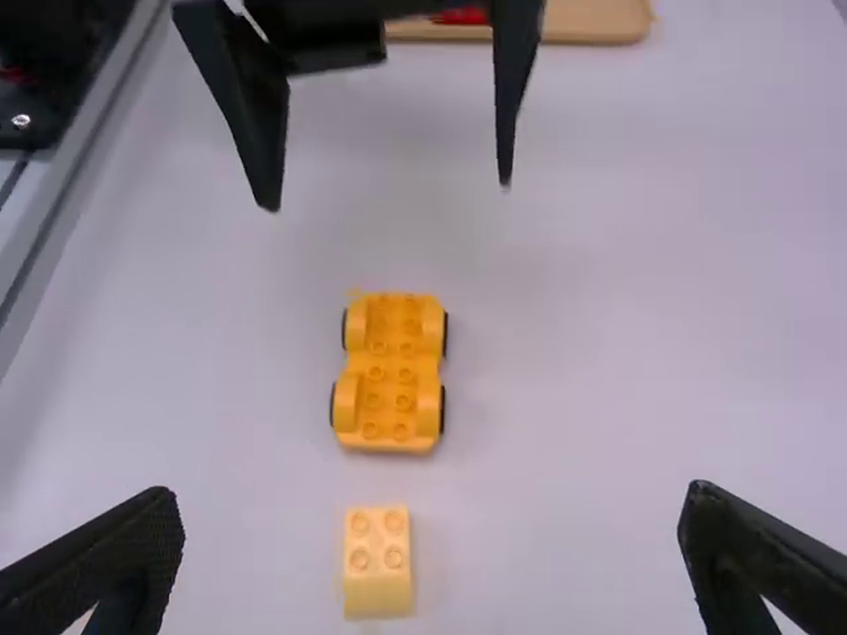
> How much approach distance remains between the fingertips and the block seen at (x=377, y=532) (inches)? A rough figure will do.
Looks like 4 inches.
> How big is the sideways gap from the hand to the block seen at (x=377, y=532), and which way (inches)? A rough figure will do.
For the block seen at (x=377, y=532): 1 inch left.
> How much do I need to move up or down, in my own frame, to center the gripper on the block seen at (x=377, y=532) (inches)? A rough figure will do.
About 5 inches down.
